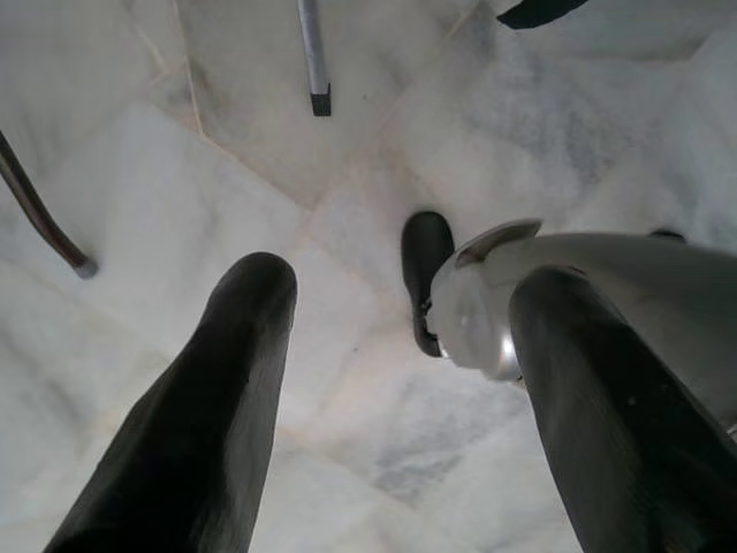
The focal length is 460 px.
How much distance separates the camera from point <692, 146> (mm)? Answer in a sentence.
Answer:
Relative to the camera, point <692, 146> sits at a depth of 578 mm.
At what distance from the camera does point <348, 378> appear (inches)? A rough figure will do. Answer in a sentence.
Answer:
The distance from the camera to point <348, 378> is 25 in.
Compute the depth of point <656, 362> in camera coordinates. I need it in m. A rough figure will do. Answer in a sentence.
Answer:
The z-distance from the camera to point <656, 362> is 0.07 m.
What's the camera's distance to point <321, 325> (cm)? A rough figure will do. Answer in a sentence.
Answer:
Point <321, 325> appears at a camera distance of 62 cm.
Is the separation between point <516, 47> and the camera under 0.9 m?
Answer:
Yep.
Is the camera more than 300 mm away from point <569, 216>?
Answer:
Yep.
